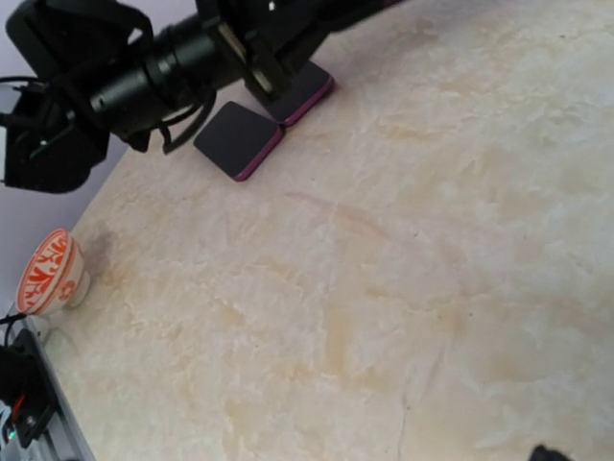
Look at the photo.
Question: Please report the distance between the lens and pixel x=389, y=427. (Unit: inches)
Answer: 10.3 in.

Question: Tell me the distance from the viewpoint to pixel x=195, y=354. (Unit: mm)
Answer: 391 mm.

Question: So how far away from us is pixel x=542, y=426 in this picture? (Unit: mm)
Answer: 213 mm.

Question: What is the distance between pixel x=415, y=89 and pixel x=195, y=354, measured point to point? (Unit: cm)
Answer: 28.6 cm.

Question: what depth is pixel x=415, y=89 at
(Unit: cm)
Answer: 39.5 cm.

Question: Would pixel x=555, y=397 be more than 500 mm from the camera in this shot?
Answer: No.

